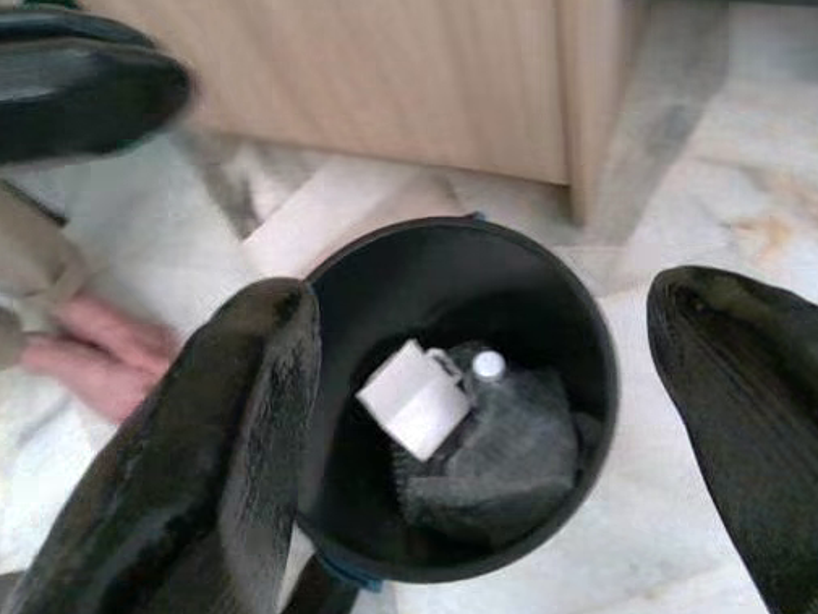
How wide does the hand have to open to take the white trash?
=> 9.2 cm
Range to the black rubbish bin?
=> 62.8 cm
Find the distance between the white trash and the camera.
=> 62.6 cm
